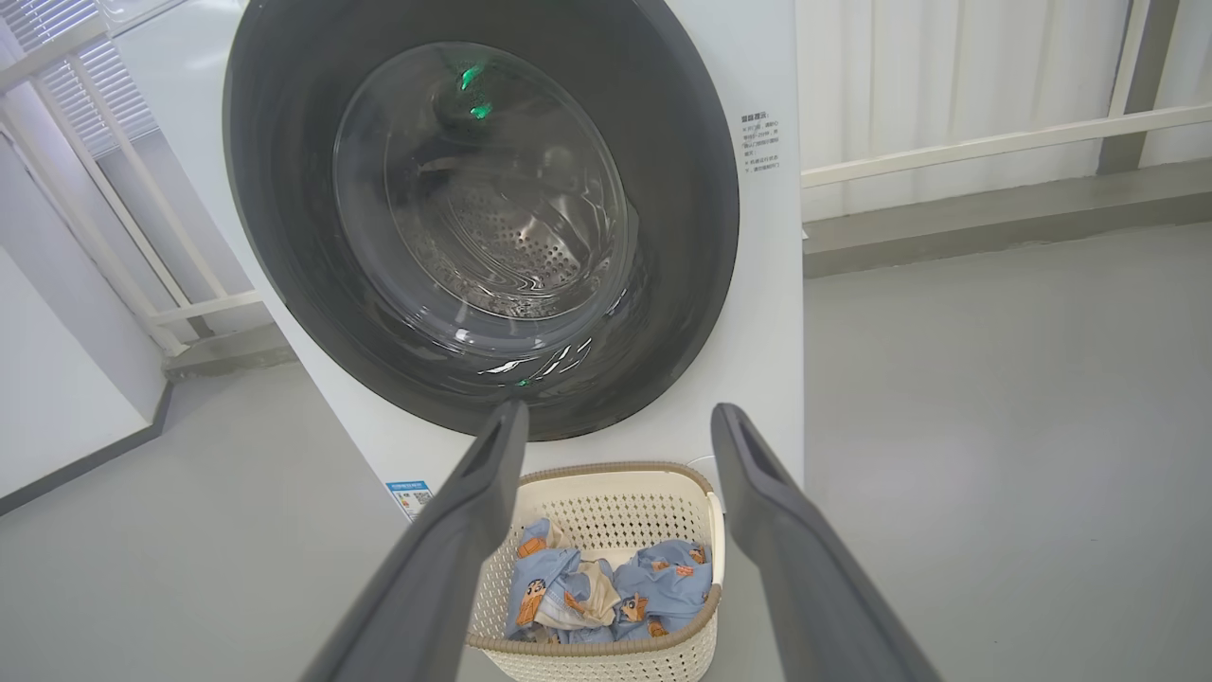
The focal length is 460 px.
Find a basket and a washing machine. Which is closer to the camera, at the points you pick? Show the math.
Basket: at (629, 505), depth ≈ 62.7 cm
Washing machine: at (494, 171), depth ≈ 45.8 cm
Compare the depths: 45.8 < 62.7
Closer: washing machine
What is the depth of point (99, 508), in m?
1.12
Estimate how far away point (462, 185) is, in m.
0.47
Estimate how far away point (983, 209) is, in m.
1.19
